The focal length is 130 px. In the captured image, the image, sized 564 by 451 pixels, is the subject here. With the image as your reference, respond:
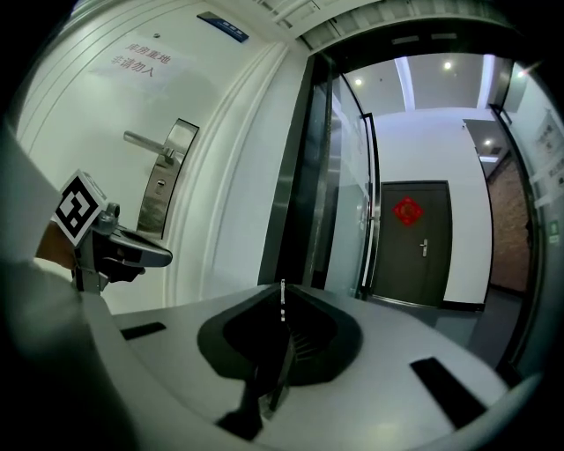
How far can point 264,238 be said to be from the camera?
0.460m

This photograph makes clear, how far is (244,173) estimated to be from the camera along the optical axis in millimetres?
392

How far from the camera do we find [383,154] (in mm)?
2339

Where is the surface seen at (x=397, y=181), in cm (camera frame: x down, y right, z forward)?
(-78.8, 223.8, 211.1)

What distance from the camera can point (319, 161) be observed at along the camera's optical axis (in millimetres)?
423

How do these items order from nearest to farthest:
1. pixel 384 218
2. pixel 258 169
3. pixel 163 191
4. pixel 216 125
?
pixel 163 191
pixel 216 125
pixel 258 169
pixel 384 218

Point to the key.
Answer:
(283, 305)

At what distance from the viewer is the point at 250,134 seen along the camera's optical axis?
0.392 m

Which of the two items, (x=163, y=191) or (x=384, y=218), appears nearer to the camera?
(x=163, y=191)

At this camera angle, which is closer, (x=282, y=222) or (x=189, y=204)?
(x=189, y=204)

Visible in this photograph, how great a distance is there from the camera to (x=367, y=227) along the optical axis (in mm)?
904

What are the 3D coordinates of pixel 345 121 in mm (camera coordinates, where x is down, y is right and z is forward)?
(-541, 338, 591)

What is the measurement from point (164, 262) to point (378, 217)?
3.952 ft

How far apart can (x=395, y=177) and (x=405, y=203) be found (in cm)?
58.9

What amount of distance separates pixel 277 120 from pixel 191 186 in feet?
1.404

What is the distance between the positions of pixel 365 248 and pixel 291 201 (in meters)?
0.775

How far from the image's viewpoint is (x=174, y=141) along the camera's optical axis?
0.261m

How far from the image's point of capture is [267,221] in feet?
1.533
